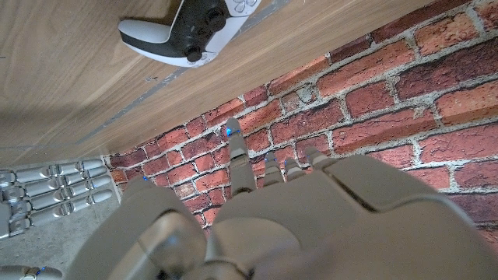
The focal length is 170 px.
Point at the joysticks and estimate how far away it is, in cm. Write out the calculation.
Pixel: (194, 28)
Opposite edges: (120, 33), (235, 33)
Size in the image = 235 - 120 = 115 px
True size: about 12.7 cm
Distance = focal length * true size / size in the image = 170 * 12.7 / 115 = 18.8 cm
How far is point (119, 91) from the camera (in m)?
0.332
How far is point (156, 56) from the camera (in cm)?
20.7
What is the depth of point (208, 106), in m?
0.574
